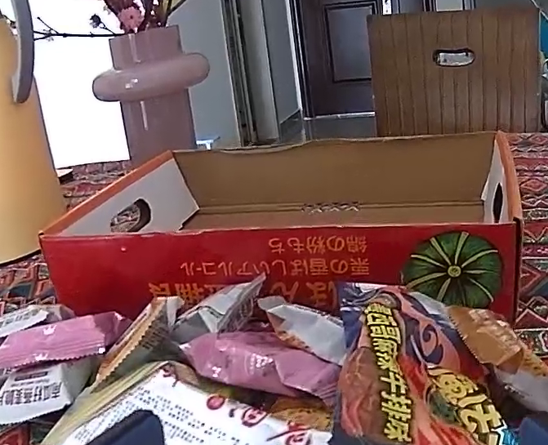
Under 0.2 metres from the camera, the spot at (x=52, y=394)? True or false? False
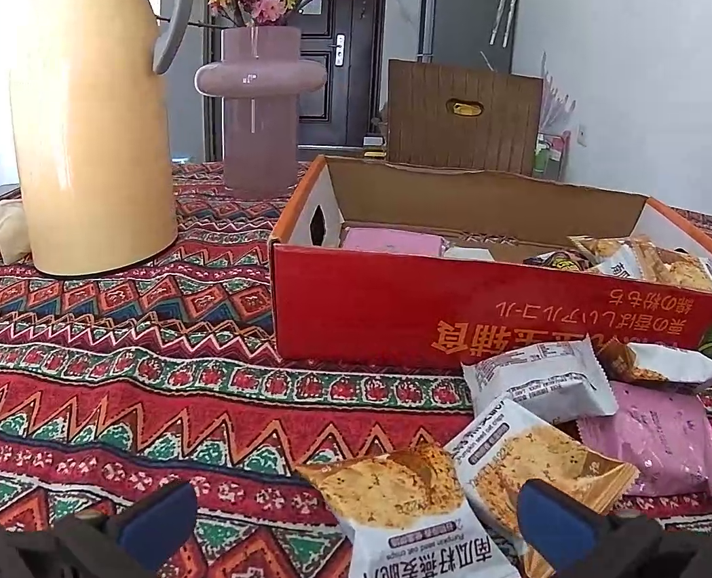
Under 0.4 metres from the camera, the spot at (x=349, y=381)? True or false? True
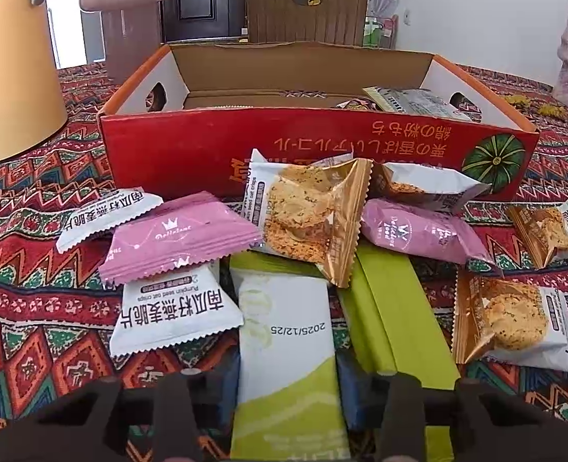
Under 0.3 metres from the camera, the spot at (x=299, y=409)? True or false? True
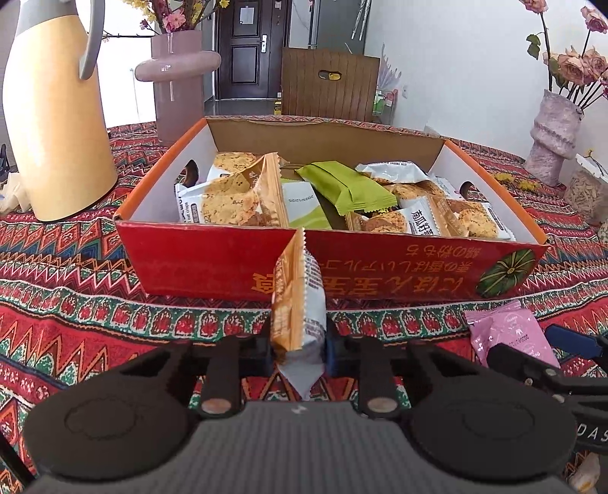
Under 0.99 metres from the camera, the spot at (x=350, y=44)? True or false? False
